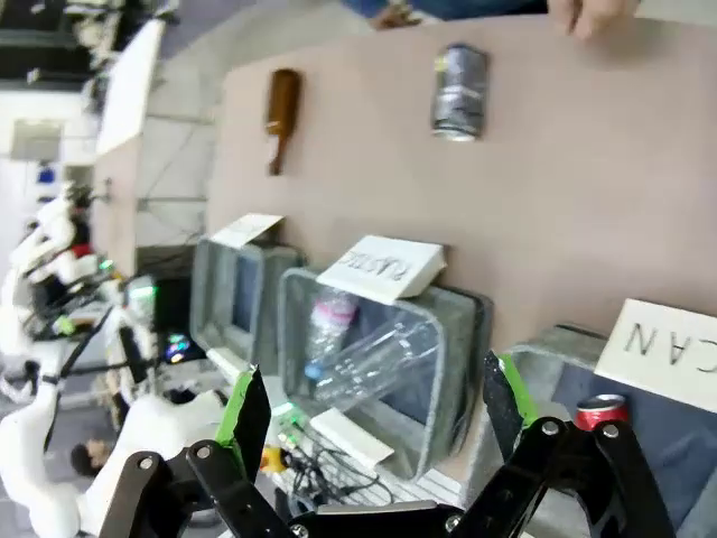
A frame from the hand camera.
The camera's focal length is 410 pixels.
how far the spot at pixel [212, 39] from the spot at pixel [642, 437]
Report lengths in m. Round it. 3.73m.
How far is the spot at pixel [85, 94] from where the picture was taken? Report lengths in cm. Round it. 394cm.
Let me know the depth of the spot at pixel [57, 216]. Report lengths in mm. 1469mm.
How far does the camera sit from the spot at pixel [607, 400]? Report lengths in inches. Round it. 13in.
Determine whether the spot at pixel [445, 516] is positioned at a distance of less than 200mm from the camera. Yes.
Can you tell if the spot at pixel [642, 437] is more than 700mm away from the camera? No.
